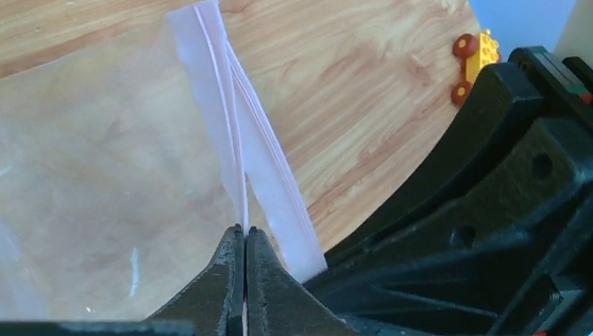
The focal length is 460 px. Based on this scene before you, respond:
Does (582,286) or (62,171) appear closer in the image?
(582,286)

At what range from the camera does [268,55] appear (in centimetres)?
41.3

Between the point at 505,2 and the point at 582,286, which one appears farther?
the point at 505,2

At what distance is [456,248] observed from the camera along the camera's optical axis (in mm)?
155

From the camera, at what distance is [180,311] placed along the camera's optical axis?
0.080 meters

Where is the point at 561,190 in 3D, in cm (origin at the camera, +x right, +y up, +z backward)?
(6.9, -0.6, -12.7)

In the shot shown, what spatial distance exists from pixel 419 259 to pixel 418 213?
1.9 cm

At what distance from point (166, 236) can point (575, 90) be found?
0.264m

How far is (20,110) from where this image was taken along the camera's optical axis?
0.282 metres

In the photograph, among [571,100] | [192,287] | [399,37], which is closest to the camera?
[192,287]

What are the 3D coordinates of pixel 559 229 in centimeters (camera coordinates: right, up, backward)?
(7.4, -1.8, -13.7)

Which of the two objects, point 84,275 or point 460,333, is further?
point 84,275

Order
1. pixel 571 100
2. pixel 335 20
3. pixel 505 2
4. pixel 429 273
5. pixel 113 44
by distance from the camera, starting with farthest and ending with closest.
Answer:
pixel 505 2 → pixel 335 20 → pixel 113 44 → pixel 429 273 → pixel 571 100

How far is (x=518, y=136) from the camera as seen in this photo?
0.505 ft

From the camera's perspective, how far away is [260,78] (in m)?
0.405

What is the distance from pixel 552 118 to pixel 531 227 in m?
0.032

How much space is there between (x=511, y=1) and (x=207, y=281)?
694mm

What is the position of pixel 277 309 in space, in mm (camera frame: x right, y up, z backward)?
(-4, -26, -83)

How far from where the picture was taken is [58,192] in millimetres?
287

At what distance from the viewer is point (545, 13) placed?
0.646m

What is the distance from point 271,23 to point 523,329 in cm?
33.5

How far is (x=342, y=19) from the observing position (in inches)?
18.89

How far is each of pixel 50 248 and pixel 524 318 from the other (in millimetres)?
262
